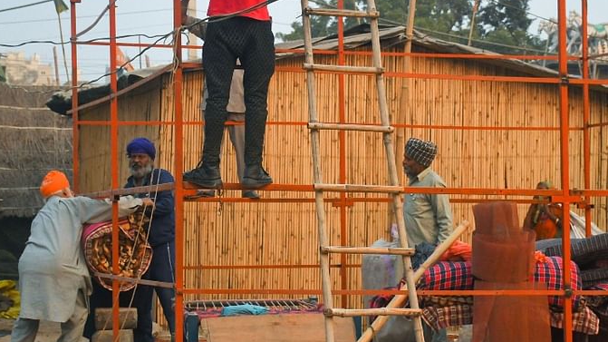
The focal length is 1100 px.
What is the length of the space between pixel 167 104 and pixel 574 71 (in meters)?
17.5

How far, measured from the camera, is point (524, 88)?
1316cm

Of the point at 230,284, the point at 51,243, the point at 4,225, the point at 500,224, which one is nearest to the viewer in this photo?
the point at 500,224

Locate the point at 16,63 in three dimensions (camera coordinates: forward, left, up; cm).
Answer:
(6720, 1737, 653)

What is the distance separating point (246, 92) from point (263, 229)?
5.31 metres

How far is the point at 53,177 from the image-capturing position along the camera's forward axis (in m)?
8.70

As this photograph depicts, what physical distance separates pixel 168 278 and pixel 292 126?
11.7ft

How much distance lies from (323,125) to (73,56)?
3395 millimetres

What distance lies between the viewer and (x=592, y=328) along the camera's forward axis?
698 cm

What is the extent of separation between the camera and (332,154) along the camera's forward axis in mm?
12246

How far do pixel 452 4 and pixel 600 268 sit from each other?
97.2ft

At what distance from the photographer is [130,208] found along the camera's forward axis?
8345 millimetres

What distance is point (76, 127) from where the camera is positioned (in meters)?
8.95

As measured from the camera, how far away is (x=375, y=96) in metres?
12.5

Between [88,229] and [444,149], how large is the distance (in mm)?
5470

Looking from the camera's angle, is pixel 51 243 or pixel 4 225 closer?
pixel 51 243

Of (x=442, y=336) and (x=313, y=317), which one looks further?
(x=442, y=336)

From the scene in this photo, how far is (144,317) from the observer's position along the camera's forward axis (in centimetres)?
881

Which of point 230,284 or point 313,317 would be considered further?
point 230,284

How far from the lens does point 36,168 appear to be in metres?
15.8

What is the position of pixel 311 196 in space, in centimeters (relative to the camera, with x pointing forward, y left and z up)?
(1171, -8, -27)

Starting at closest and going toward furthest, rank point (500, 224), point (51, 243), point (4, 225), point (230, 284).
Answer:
point (500, 224)
point (51, 243)
point (230, 284)
point (4, 225)

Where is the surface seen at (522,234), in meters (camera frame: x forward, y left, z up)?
(6.67, -1.33, -0.39)
